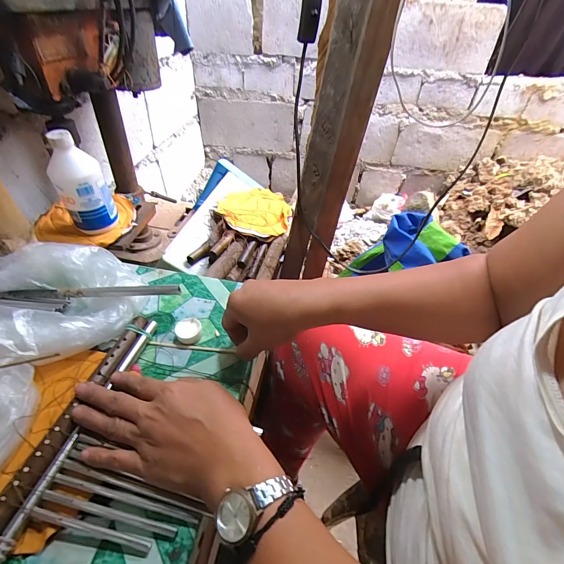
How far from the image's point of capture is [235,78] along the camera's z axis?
1278 millimetres

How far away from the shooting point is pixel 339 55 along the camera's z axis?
1.495 feet

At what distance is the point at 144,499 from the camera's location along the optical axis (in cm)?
26.0

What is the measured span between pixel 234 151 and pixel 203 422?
137.5 cm

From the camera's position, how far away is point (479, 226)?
120.9 cm

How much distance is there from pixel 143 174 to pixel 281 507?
1.06 meters

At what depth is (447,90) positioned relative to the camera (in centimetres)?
118.7

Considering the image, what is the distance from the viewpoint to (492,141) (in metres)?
1.27

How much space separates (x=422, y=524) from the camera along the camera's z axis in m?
0.29

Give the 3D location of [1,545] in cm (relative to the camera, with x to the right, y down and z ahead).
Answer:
(-20.4, 19.1, 23.0)

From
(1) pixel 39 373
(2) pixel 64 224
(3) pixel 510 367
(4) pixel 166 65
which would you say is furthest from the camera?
(4) pixel 166 65

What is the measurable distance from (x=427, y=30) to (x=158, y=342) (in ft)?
4.46

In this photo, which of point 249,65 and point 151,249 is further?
point 249,65

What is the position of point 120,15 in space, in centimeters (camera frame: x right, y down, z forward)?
(-25.9, -42.8, 50.9)

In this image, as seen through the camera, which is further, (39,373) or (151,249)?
(151,249)

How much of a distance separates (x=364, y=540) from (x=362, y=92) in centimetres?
59.8

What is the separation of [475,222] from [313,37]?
1040 mm

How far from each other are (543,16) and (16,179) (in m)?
1.73

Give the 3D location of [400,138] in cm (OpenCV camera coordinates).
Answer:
(48.9, -59.2, 130.6)

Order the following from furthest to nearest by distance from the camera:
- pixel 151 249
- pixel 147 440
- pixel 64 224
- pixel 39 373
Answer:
pixel 151 249 → pixel 64 224 → pixel 39 373 → pixel 147 440

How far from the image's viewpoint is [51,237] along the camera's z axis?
21.92 inches

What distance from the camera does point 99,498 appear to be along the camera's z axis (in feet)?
0.85
